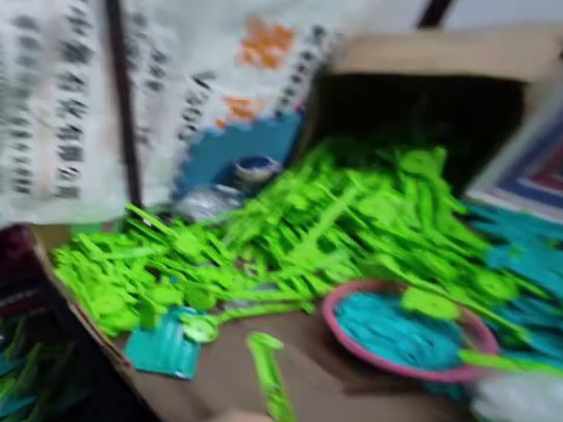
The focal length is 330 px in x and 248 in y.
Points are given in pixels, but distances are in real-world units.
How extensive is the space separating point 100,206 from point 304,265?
37.1 centimetres

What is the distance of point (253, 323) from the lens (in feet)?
1.587

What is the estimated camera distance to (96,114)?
0.419 m

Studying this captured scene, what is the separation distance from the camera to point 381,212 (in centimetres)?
61.3

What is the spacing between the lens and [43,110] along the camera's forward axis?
36.1 centimetres

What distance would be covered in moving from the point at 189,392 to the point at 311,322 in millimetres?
232

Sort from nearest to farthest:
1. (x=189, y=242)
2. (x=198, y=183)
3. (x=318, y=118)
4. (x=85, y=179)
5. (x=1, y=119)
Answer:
(x=1, y=119)
(x=85, y=179)
(x=189, y=242)
(x=198, y=183)
(x=318, y=118)

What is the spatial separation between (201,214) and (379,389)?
45.1 cm

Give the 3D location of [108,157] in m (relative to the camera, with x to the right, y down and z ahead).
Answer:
(-0.267, -0.122, 0.487)

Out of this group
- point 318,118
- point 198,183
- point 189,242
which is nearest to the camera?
point 189,242

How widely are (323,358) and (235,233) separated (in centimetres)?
30.4

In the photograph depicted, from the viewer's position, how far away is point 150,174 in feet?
1.970

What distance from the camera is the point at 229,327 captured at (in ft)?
1.505

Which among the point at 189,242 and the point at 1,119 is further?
the point at 189,242

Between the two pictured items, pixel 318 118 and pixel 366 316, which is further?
pixel 318 118

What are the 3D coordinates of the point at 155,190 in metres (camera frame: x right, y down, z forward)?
(-0.244, -0.062, 0.640)

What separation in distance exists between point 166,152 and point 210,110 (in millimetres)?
113

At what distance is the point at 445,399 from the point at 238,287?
0.943 ft

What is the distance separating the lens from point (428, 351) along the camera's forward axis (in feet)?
1.500

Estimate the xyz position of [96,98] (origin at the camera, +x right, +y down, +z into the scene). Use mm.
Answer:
(-235, -203, 407)

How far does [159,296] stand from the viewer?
441 mm

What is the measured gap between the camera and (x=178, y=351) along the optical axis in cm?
38.7
